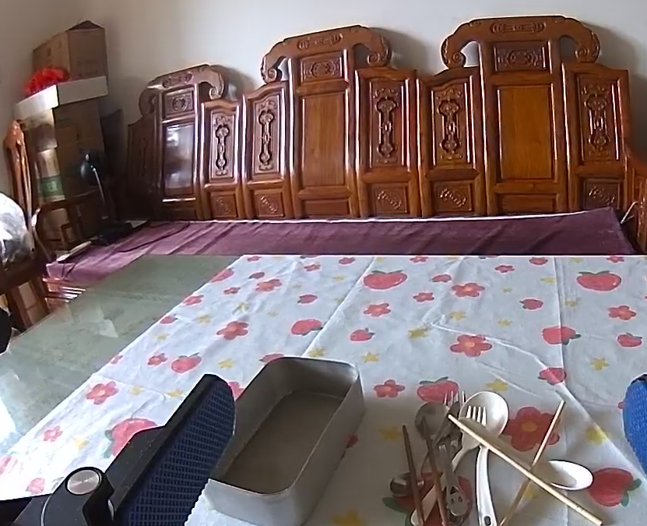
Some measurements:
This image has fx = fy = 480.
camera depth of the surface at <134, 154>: 213.3 centimeters
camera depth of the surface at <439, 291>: 79.3 centimeters
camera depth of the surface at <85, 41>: 200.0 centimeters
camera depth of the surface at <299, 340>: 72.9 centimeters
